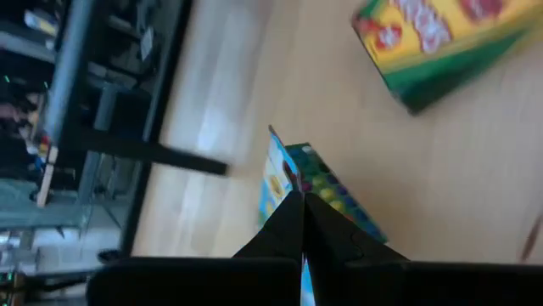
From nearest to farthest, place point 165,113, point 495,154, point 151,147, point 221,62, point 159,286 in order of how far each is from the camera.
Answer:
point 159,286 → point 495,154 → point 151,147 → point 221,62 → point 165,113

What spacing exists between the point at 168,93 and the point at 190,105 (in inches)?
3.75

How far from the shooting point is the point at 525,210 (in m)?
0.113

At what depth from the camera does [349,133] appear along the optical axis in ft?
0.591

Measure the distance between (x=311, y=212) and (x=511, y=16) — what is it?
114mm

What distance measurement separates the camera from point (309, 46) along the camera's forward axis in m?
0.222

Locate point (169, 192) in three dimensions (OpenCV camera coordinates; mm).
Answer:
(-139, 48, 364)

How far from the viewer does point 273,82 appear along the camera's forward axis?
0.808 ft

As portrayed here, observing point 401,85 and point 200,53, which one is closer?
point 401,85

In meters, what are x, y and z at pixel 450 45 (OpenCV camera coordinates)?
(0.081, -0.050, 0.124)

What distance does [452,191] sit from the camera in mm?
133

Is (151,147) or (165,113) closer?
(151,147)

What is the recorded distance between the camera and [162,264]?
0.035m

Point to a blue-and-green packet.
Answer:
(318, 191)

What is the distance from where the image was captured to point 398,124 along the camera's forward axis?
0.158 metres

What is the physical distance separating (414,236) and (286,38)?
0.619 feet

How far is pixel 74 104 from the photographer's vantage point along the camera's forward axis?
18.7 cm
